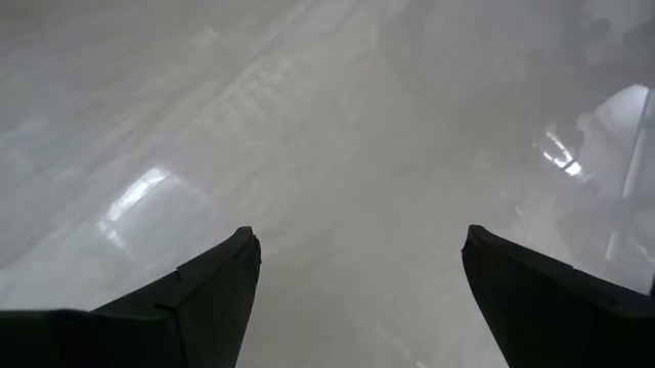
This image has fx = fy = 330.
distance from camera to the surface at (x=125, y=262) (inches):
6
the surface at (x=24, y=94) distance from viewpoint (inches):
6
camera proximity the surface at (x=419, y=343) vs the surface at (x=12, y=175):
surface at (x=12, y=175)
